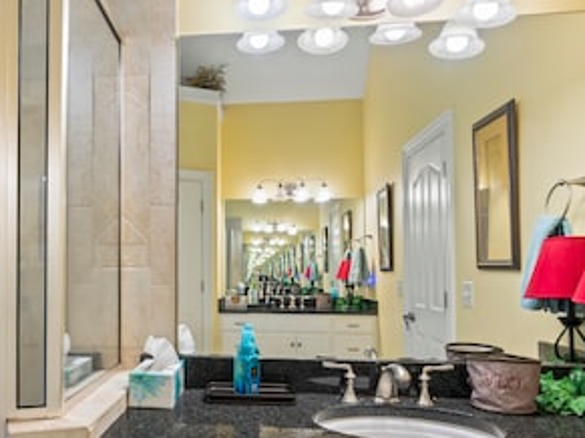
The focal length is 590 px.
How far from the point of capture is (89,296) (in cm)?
162

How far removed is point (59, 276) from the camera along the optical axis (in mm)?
1336

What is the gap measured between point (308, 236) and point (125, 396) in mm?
768

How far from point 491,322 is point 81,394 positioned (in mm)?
1249

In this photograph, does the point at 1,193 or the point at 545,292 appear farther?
the point at 545,292

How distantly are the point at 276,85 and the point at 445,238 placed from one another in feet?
2.35

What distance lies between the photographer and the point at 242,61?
1.98 m

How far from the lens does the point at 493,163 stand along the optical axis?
1.99 metres

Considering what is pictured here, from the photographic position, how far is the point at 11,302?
127 cm

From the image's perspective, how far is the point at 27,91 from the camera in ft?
4.38

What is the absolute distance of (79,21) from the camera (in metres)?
1.57

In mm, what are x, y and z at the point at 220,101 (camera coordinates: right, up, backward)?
(-248, 385, -1962)

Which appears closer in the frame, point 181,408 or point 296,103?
point 181,408

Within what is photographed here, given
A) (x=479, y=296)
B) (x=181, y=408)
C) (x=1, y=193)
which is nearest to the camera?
(x=1, y=193)

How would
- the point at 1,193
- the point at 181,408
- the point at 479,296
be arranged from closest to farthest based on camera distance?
the point at 1,193, the point at 181,408, the point at 479,296

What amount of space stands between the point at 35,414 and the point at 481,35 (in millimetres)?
1693

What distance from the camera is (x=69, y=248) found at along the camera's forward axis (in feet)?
4.75

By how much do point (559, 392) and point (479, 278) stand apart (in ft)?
1.23

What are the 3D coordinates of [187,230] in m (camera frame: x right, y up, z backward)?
(-0.35, -0.04, -1.92)

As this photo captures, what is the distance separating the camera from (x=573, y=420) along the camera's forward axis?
1.72 m

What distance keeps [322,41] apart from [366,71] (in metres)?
0.17

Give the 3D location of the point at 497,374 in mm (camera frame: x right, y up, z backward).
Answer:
(541, -432, -1765)
